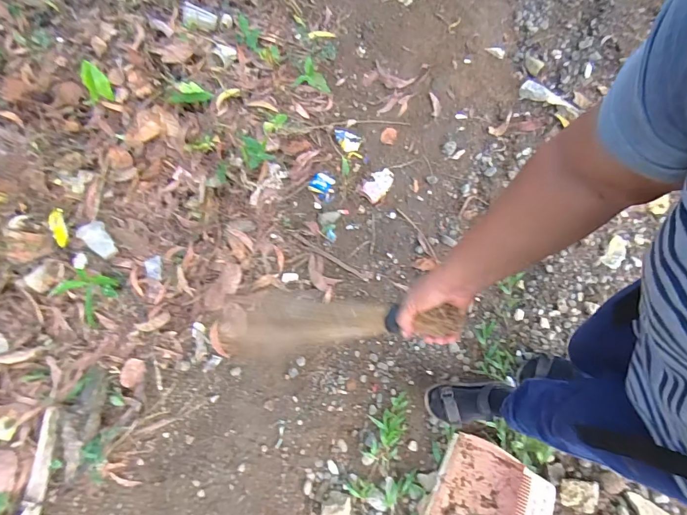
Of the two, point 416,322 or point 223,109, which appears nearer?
point 416,322

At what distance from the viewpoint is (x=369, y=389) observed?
3.737 ft

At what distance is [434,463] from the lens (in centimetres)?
104.0

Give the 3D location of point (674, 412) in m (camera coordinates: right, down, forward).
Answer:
(0.231, 0.108, 0.263)

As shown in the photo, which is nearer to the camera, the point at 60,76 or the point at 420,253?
the point at 420,253

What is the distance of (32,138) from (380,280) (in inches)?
52.51

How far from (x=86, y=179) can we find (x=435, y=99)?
1.217m

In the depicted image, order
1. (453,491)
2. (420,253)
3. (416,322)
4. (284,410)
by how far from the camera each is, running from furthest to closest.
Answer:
(420,253)
(284,410)
(453,491)
(416,322)

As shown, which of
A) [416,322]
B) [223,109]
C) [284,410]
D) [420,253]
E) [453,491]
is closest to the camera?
[416,322]

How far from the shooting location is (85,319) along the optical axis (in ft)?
3.899

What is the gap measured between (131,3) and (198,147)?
74.1 cm

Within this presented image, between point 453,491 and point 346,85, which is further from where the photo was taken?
point 346,85

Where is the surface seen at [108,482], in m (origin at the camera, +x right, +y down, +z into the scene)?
(-0.607, 0.584, 1.068)

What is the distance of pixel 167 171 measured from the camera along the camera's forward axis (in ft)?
4.469

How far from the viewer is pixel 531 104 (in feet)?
4.596

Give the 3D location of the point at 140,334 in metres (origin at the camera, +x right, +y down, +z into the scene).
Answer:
(-0.588, 0.225, 1.192)

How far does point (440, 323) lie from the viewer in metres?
0.501

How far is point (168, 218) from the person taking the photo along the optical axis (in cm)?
130.5

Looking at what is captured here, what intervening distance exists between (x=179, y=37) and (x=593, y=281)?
1635mm

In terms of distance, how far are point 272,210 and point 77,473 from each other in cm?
88.2

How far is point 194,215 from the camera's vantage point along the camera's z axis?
1304 millimetres

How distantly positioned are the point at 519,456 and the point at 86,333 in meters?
1.239

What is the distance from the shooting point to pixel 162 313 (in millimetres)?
1214
